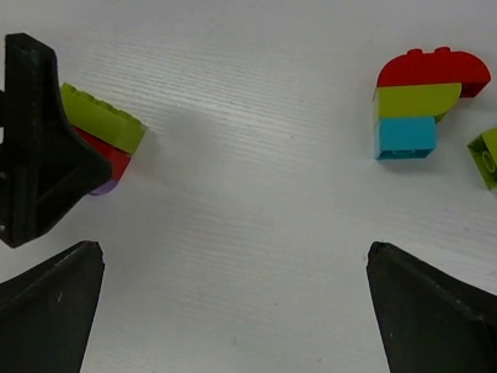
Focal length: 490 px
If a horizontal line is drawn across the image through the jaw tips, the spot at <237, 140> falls above it.
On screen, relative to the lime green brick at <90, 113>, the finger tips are lower.
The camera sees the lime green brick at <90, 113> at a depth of 0.32 metres.
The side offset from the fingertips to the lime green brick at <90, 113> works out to 0.09 metres left.
